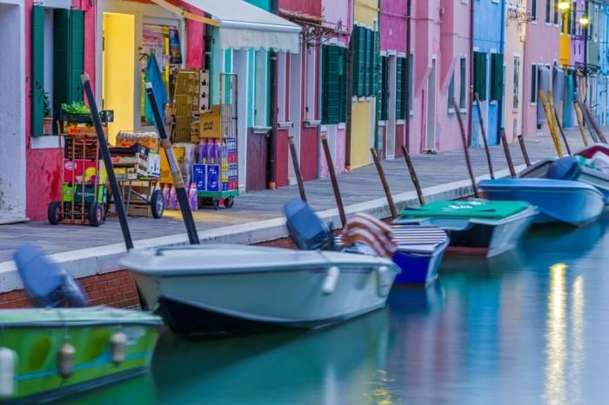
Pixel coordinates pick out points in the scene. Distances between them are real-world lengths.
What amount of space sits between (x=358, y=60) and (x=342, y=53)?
1.69 meters

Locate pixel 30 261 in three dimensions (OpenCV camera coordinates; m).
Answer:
(-1.95, 0.42, 11.90)

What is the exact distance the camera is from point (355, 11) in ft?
102

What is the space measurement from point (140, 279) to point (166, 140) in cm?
231

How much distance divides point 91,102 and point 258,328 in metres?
2.36

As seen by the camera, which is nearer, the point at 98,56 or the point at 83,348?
the point at 83,348

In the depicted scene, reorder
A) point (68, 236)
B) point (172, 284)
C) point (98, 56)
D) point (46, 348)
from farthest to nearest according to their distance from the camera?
1. point (98, 56)
2. point (68, 236)
3. point (172, 284)
4. point (46, 348)

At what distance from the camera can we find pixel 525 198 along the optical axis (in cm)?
2570

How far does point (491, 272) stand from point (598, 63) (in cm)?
5049

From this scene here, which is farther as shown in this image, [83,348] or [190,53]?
[190,53]

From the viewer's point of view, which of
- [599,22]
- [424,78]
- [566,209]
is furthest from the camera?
[599,22]

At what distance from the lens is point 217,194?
20156 millimetres

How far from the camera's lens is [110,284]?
1388 cm

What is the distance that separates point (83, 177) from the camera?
1719 centimetres

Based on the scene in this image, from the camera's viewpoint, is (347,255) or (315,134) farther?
(315,134)

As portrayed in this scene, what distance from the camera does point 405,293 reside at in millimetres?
17672

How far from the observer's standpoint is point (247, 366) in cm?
1306

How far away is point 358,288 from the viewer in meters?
15.1

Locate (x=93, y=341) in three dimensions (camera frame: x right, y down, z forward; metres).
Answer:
(-1.41, 0.94, 11.21)

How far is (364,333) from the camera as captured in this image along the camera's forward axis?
1491cm

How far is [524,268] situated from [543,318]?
4881 mm

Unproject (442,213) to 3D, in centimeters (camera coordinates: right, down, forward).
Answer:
(170, 13, 2061)

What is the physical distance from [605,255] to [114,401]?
12503 mm
